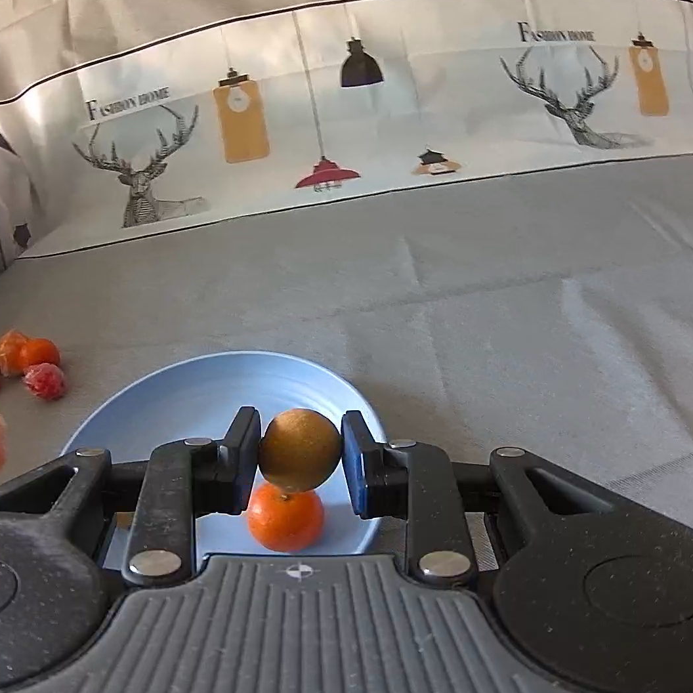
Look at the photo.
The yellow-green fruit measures 2.0 cm across.
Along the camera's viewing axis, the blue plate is 32.5 cm out.
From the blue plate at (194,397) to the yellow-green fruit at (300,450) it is 21.5 cm.
